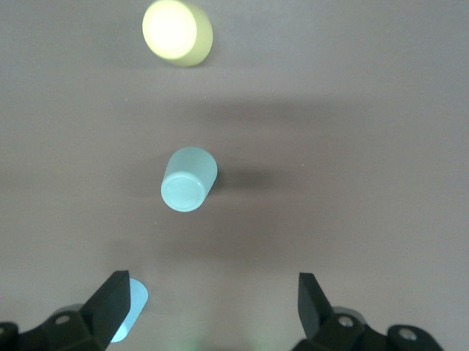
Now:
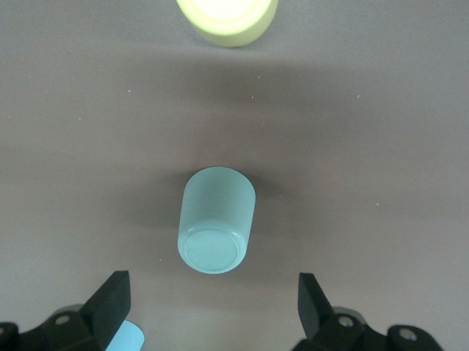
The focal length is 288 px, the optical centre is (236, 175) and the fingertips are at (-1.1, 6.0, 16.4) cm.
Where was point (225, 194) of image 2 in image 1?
[193, 160]
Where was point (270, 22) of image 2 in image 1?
[208, 49]
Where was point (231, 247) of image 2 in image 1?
[195, 191]
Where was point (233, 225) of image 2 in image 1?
[195, 176]
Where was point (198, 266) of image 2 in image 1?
[174, 205]
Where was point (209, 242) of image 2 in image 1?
[180, 187]
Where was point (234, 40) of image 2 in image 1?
[186, 61]
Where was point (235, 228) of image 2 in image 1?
[199, 180]
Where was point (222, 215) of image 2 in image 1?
[189, 170]
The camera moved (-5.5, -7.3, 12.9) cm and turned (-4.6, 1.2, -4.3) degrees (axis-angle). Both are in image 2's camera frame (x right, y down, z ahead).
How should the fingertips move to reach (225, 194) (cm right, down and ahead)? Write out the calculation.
In image 1: (193, 160)
Lens distortion: small
With the camera's turn undone = (193, 160) rotated by (4.6, -1.2, 4.3) degrees = (189, 133)
Parallax in y = 133 − 194 = -61 px
Pixels from centre = 133 − 175 = -42 px
Depth = (focal length × move down − pixels from centre × move ahead) ÷ parallax = (288 × (-7.3) − (-42) × 12.9) ÷ (-61) = (-2102.4 − (-541.8)) ÷ (-61) = -1560.6 ÷ (-61) = 25.6 cm
Right of the camera = (x − centre x) × depth ÷ focal length = (225 − 236) × 25.6 ÷ 288 = -1.0 cm
Down from the camera = (y − centre y) × depth ÷ focal length = (194 − 175) × 25.6 ÷ 288 = 1.7 cm
Offset = (right, down, depth) − fingertips = (-1.0, 1.7, 25.6) − (-1.1, 6.0, 16.4) = (0.1, -4.3, 9.2) cm
Between the fingers? no
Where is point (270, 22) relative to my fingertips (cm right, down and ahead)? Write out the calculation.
In image 1: (208, 49)
Lens distortion: small
With the camera's turn undone = (208, 49) rotated by (4.6, -1.2, 4.3) degrees = (211, 18)
Parallax in x = 211 − 270 = -59 px
Pixels from centre = 211 − 236 = -25 px
Depth = (focal length × move right − pixels from centre × move ahead) ÷ parallax = (288 × (-5.5) − (-25) × 12.9) ÷ (-59) = (-1584 − (-322.5)) ÷ (-59) = -1261.5 ÷ (-59) = 21.4 cm
Right of the camera ≈ 2.6 cm
Down from the camera ≈ -11.5 cm
Offset = (right, down, depth) − fingertips = (2.6, -11.5, 21.4) − (-1.1, 6.0, 16.4) = (3.7, -17.5, 5.0) cm
Between the fingers? no
